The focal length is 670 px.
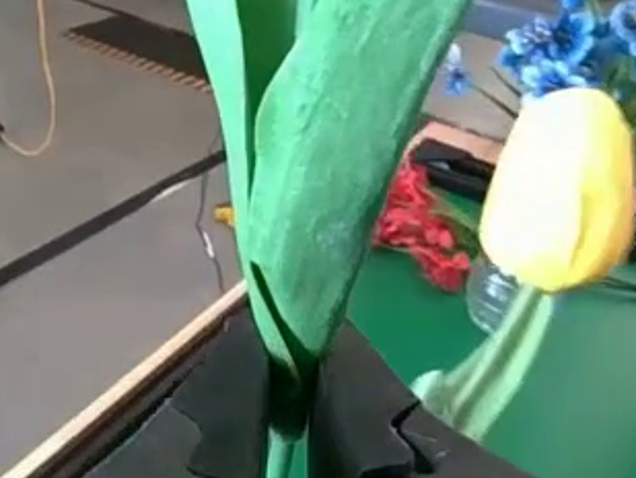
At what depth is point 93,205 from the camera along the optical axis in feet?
7.276

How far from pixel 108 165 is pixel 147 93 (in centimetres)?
72.4

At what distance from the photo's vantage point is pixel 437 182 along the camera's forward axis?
0.814 m

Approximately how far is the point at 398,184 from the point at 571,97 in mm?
513

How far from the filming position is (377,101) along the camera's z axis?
0.077 metres

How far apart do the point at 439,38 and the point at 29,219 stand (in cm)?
223.7

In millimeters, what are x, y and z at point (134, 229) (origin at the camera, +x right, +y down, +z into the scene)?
(-607, -31, 2138)

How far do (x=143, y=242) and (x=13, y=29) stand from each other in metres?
2.159

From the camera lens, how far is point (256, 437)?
67 millimetres

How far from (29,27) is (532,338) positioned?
3.951m

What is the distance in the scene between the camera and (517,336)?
20.8 cm

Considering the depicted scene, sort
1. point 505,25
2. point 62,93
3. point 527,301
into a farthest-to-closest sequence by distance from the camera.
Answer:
1. point 62,93
2. point 505,25
3. point 527,301

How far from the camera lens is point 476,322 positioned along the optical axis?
605mm

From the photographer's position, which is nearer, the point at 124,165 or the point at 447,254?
the point at 447,254

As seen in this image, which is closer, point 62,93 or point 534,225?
point 534,225

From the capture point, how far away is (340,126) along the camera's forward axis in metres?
0.077

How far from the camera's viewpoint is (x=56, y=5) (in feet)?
12.863

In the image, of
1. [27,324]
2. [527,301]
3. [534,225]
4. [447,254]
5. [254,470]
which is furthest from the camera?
[27,324]

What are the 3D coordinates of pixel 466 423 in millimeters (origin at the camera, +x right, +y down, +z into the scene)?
(40, 51, 193)

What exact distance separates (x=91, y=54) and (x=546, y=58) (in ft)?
10.905

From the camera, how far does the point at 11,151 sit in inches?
96.13

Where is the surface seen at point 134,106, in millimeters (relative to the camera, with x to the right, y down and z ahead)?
(-835, -604, 2933)

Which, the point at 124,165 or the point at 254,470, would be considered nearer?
the point at 254,470
